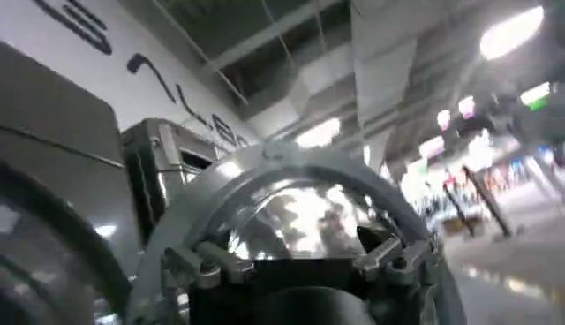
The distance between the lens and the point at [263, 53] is 5.22 m.
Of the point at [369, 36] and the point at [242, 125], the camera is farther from the point at [242, 125].
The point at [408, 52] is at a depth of 5.03 m.
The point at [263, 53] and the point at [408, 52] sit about 2.53 m from each other.
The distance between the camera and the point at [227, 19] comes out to 4.43 m.
